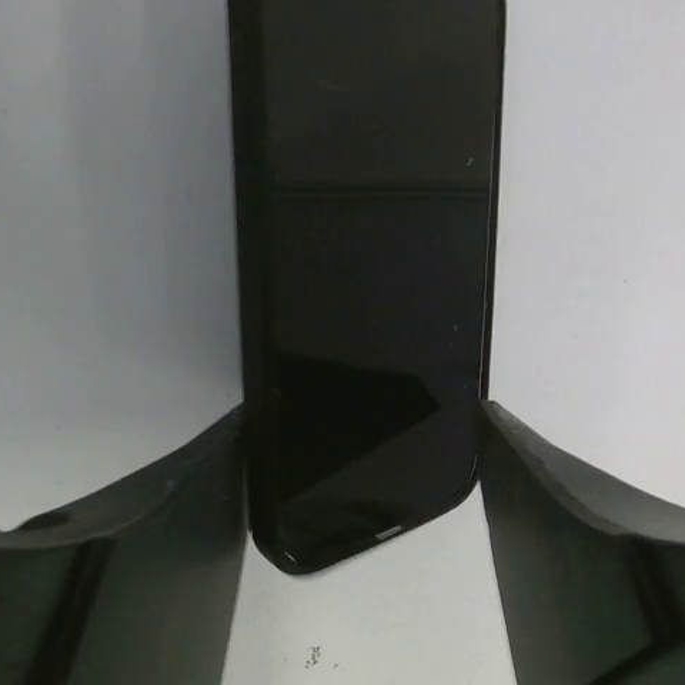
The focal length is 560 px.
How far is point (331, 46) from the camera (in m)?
0.13
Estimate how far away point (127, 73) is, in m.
0.13
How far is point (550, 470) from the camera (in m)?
0.10
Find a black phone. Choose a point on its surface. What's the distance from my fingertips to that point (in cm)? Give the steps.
Where the fingertips would meet: pixel (370, 413), depth ≈ 14.9 cm
Black phone: pixel (367, 99), depth ≈ 13.0 cm
Forward = object depth - fingertip depth = 13.0 - 14.9 = -1.9 cm
Right of the fingertips ≈ 0.0 cm
Down from the fingertips ≈ -7.6 cm
Distance = sqrt(forward^2 + right^2 + down^2) = sqrt((-1.9)^2 + 0.0^2 + (-7.6)^2) = 7.8 cm
